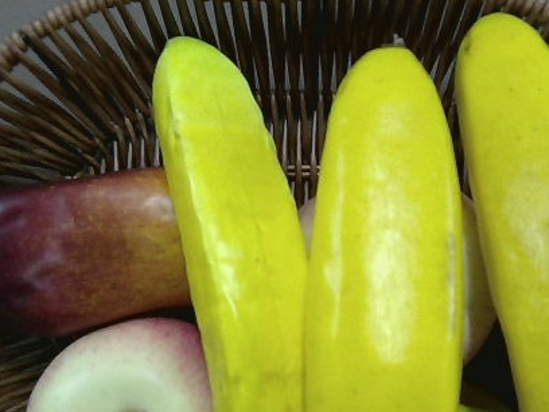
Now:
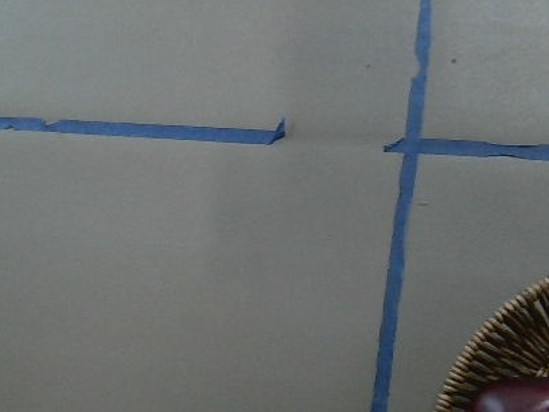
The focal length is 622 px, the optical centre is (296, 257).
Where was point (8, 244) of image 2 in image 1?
out of view
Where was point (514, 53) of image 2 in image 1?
out of view
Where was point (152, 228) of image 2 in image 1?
out of view
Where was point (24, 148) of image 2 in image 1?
out of view
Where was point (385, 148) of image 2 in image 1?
out of view
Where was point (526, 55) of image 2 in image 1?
out of view
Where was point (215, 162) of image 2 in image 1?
out of view
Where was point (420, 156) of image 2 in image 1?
out of view
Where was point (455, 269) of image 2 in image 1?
out of view
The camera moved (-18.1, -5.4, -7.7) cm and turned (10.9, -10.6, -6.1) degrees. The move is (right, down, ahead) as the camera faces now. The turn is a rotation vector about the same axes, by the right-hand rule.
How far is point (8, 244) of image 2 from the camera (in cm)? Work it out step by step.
Match in image 1: out of view, so can't triangulate
Estimated depth ≈ 45.3 cm
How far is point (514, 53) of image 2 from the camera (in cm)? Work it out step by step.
Match in image 1: out of view, so can't triangulate
Estimated depth ≈ 39.3 cm
